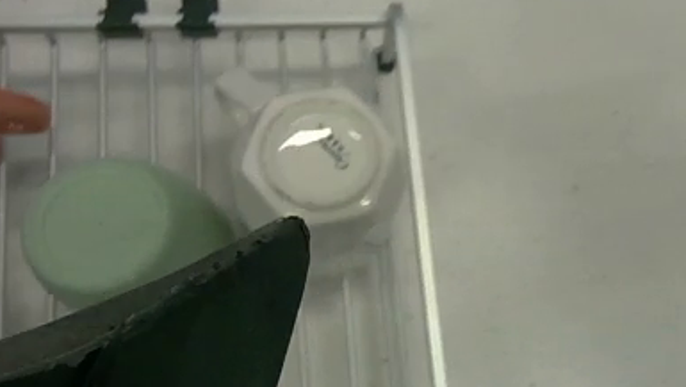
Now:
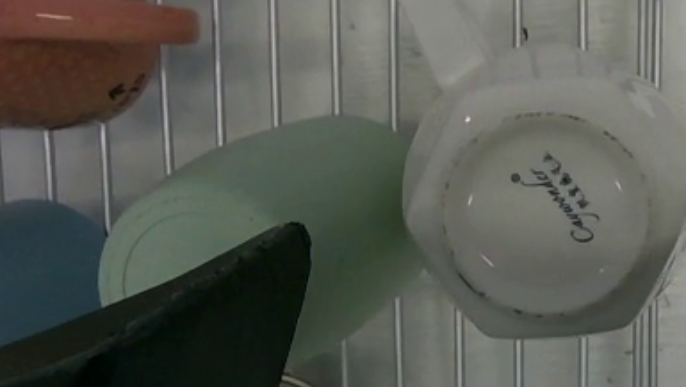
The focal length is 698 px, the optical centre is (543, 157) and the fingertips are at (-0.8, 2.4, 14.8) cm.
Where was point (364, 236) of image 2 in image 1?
[204, 237]
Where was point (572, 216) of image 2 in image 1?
[336, 156]
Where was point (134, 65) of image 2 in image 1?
out of view
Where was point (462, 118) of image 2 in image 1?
[272, 107]
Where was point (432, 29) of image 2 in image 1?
[239, 87]
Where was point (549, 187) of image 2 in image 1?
[323, 141]
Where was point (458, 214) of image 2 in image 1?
[274, 156]
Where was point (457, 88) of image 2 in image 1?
[264, 106]
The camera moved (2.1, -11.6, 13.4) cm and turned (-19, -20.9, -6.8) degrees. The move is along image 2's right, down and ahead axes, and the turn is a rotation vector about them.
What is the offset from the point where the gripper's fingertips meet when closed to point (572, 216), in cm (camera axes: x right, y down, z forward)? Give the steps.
Same point in image 1: (336, 156)
Lens distortion: small
Corrected for the turn = (336, 156) rotated by (19, 20.9, 6.8) degrees = (610, -92)
Shift in y = -92 - 216 = -308 px
Pixels from centre = -92 - 157 = -249 px
Depth = (focal length · move down - pixels from centre · move ahead) / shift = (698 · (-11.6) - (-249) · 13.4) / (-308) = (-8096.8 - (-3336.6)) / (-308) = -4760.2 / (-308) = 15.5 cm
Right of the camera = (x - centre x) · depth / focal length = (572 - 543) · 15.5 / 698 = 0.6 cm
Down from the camera = (y - centre y) · depth / focal length = (216 - 157) · 15.5 / 698 = 1.3 cm
Offset = (right, down, depth) - fingertips = (0.6, 1.3, 15.5) - (-0.8, 2.4, 14.8) = (1.4, -1.1, 0.7) cm
Between the fingers? maybe
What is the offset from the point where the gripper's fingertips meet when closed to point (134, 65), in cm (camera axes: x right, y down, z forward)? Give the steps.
Same point in image 1: out of view, so can't triangulate
Depth by eye ≈ 25.4 cm
Right of the camera ≈ -15.1 cm
Down from the camera ≈ -3.4 cm
Offset = (right, down, depth) - fingertips = (-15.1, -3.4, 25.4) - (-0.8, 2.4, 14.8) = (-14.3, -5.8, 10.6) cm
Between the fingers? no
